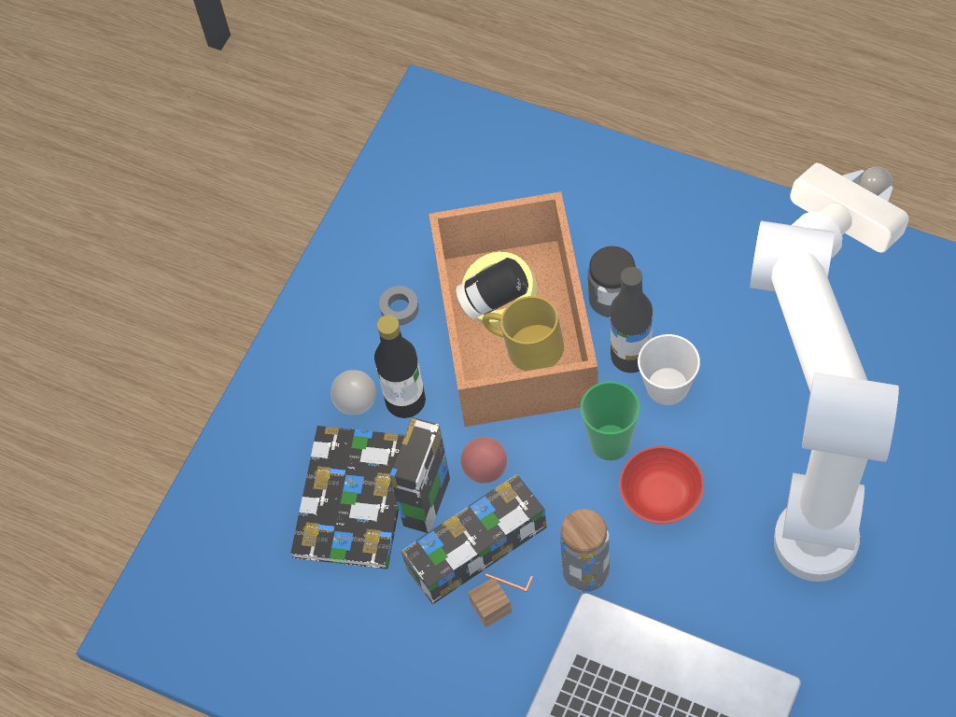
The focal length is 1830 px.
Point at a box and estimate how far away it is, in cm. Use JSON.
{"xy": [474, 539], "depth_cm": 253.1}
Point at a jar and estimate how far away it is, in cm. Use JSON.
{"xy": [584, 550], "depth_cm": 242.3}
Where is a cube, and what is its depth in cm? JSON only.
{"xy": [490, 602], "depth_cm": 251.1}
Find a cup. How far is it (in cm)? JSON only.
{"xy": [610, 418], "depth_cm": 265.4}
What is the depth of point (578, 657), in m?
2.497
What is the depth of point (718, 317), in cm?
274.4
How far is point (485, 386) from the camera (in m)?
2.585
